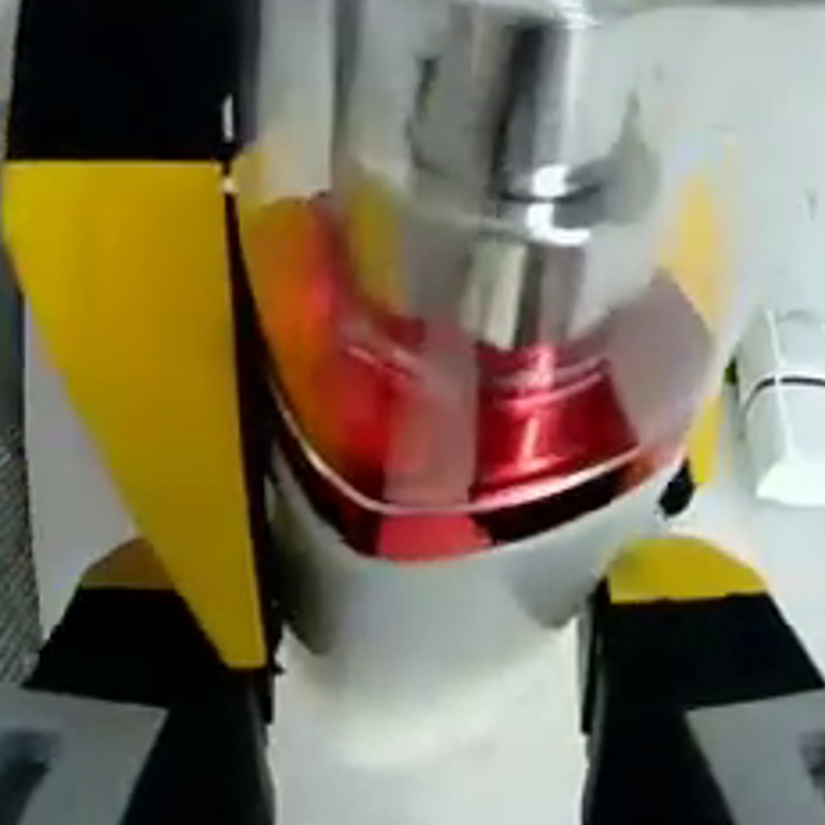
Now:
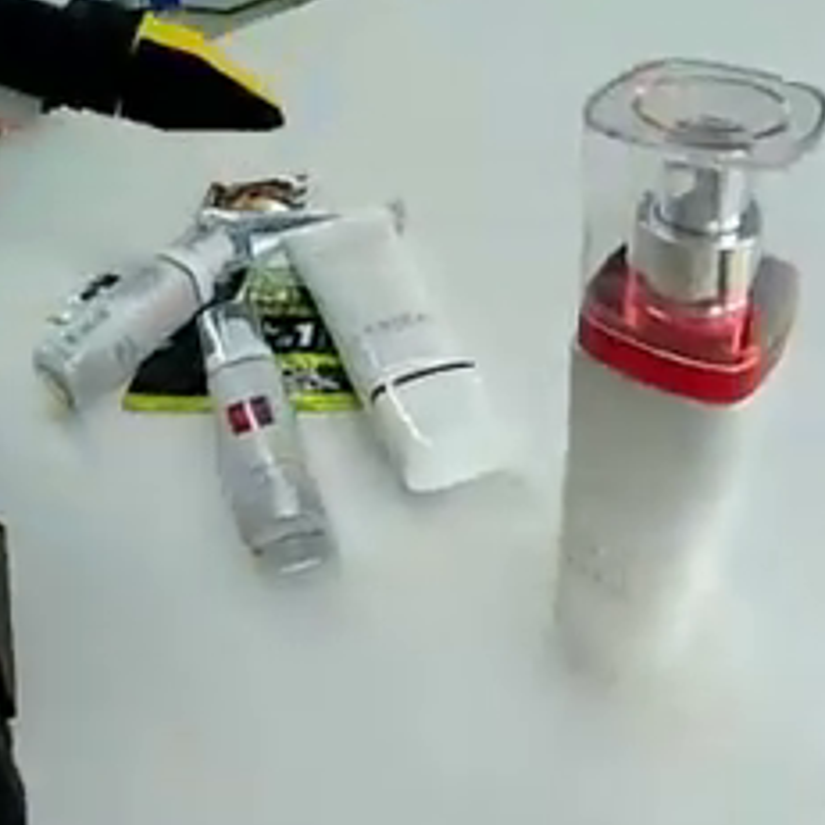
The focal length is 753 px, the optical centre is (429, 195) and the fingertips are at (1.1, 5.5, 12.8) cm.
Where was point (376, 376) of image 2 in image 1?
[770, 367]
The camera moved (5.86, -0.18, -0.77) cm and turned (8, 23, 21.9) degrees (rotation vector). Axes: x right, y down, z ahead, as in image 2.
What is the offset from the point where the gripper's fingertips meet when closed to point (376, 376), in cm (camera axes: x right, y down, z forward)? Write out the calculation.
In image 1: (770, 367)
Lens distortion: too large to triangulate
Estimated depth ≈ 26.7 cm
Right of the camera ≈ -1.9 cm
Down from the camera ≈ 6.6 cm
Offset = (right, down, depth) − fingertips = (-1.9, 6.6, 26.7) − (1.1, 5.5, 12.8) = (-3.0, 1.1, 13.9) cm
If I closed now, would that point be between the fingertips? no
